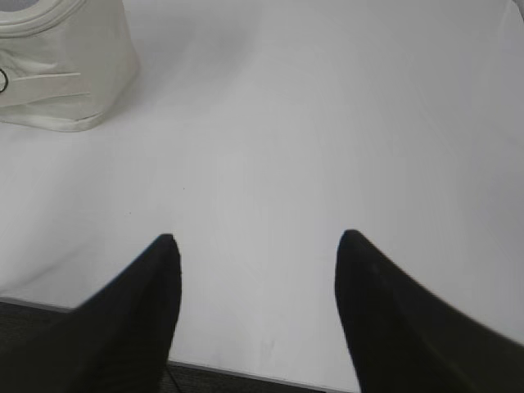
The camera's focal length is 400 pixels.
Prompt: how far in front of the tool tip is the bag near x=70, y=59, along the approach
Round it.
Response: 24 cm in the pointing direction.

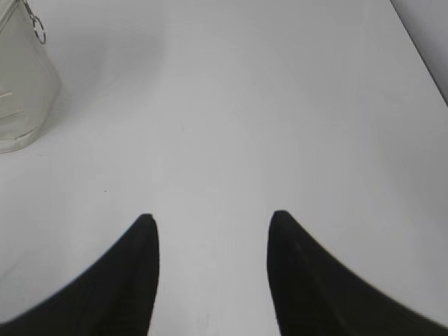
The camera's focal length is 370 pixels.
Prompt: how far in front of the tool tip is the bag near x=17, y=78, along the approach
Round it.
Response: 26 cm in the pointing direction.

